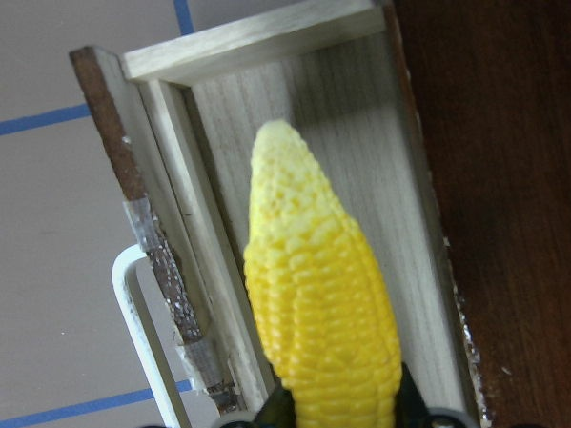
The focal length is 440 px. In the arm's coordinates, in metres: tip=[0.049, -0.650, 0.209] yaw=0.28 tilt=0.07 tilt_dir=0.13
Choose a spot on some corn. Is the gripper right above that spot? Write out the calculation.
Corn: pixel (315, 281)
Going straight down, the gripper lands at: (341, 388)
Error right in the picture ~ -0.011 m
Error up in the picture ~ 0.046 m
Picture right, in the arm's axes = (cos(yaw), sin(yaw)) = (cos(0.28), sin(0.28)) = (0.961, 0.276)
Picture up, in the arm's axes = (-sin(yaw), cos(yaw)) = (-0.276, 0.961)
Move = error right * picture right + error up * picture up = -0.011 * (0.961, 0.276) + 0.046 * (-0.276, 0.961) = (-0.023, 0.041) m
New position = tip + move = (0.049, -0.650) + (-0.023, 0.041) = (0.026, -0.609) m
Distance to move = sqrt((-0.023)**2 + 0.041**2) = 0.047 m
Lined up (within 0.02 m)? 0.047 >= 0.02, so no
